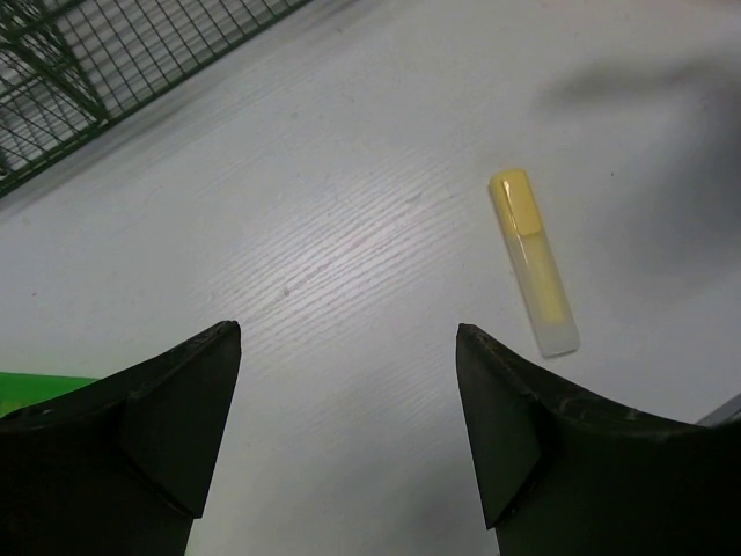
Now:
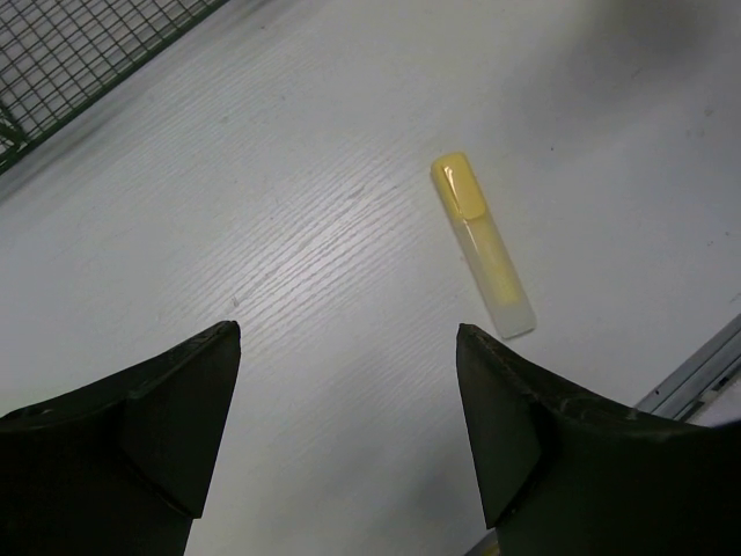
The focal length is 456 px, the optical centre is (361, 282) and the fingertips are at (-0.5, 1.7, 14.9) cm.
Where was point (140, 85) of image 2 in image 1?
[218, 75]
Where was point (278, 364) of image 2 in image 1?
[321, 355]
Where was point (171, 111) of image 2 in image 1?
[245, 102]
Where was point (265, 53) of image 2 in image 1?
[339, 55]
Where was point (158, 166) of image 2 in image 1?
[226, 153]
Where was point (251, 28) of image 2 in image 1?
[329, 30]
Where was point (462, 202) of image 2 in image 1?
[518, 217]
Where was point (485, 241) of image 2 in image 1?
[537, 258]
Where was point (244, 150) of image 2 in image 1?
[310, 145]
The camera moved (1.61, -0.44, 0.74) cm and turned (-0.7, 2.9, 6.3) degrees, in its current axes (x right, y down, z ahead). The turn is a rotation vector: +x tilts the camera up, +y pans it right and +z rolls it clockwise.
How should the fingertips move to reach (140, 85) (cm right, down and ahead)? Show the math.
In image 1: (218, 75)
Lens distortion: small
Corrected for the turn = (218, 75) rotated by (0.7, -2.9, -6.3) degrees = (169, 83)
Parallax in x = 169 - 140 = 29 px
Pixels from centre = 169 - 361 = -192 px
Depth = (focal length * move right - pixels from centre * move ahead) / parallax = (456 * 1.61 - (-192) * 0.74) / 29 = (734.16 - (-142.08)) / 29 = 876.24 / 29 = 30.2 cm
Right of the camera ~ -14.8 cm
Down from the camera ~ -13.2 cm
Offset = (right, down, depth) - fingertips = (-14.8, -13.2, 30.2) - (-0.5, 1.7, 14.9) = (-14.3, -14.9, 15.3) cm
Between the fingers? no
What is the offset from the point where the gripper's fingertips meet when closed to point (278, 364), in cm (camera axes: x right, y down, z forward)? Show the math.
In image 1: (321, 355)
Lens distortion: small
Corrected for the turn = (321, 355) rotated by (0.7, -2.9, -6.3) degrees = (306, 355)
Parallax in x = 306 - 278 = 28 px
Pixels from centre = 306 - 361 = -55 px
Depth = (focal length * move right - pixels from centre * move ahead) / parallax = (456 * 1.61 - (-55) * 0.74) / 28 = (734.16 - (-40.7)) / 28 = 774.86 / 28 = 27.7 cm
Right of the camera = (x - centre x) * depth / focal length = (278 - 361) * 27.7 / 456 = -5.0 cm
Down from the camera = (y - centre y) * depth / focal length = (364 - 282) * 27.7 / 456 = 5.0 cm
Offset = (right, down, depth) - fingertips = (-5.0, 5.0, 27.7) - (-0.5, 1.7, 14.9) = (-4.5, 3.3, 12.8) cm
Between the fingers? no
